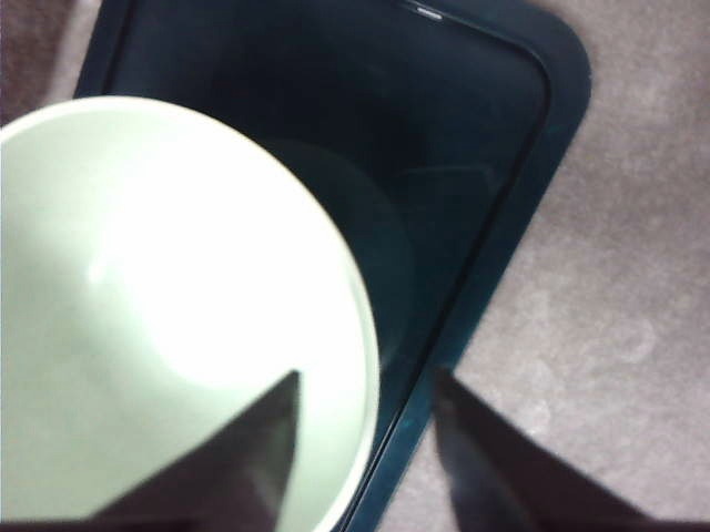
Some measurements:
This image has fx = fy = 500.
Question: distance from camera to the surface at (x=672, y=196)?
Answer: 6.2 inches

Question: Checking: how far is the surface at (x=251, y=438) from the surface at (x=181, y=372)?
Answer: 4.0 inches

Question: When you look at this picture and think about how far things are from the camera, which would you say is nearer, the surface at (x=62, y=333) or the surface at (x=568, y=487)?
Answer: the surface at (x=568, y=487)

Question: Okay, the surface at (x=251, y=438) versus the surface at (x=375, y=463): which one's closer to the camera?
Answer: the surface at (x=251, y=438)

